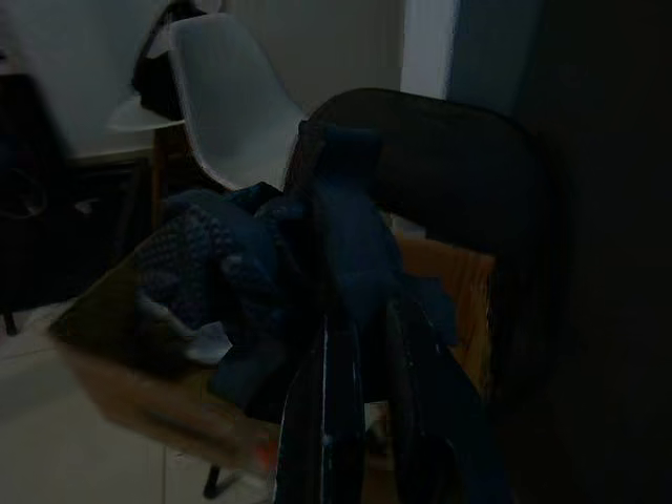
the depth at the rag near (x=263, y=273)? A rough figure will do. -> 10 cm
please estimate depth for point (x=439, y=111)
A rough figure will do. -> 60 cm
Find the distance between point (x=122, y=330) and the camera. A rough figure will do. -> 55 cm
How far does the camera sit from point (x=201, y=238)? A rough figure will do. -> 10 cm
Give me the range from the camera to point (x=291, y=390). A rough figure will do. -> 8 cm
